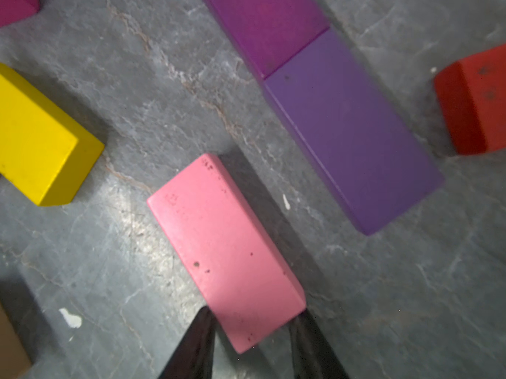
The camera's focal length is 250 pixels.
<question>Say the move that gets the fingers lined up with the purple brick @ 374,166. Answer in centimeters. No need to be exact.</question>
<answer>4 cm to the right, then 5 cm up</answer>
<question>Report the distance the purple brick @ 374,166 lies ahead of the fingertips along the gripper's heading. Answer in centimeters. No need to be exact.</question>
<answer>around 1 cm</answer>
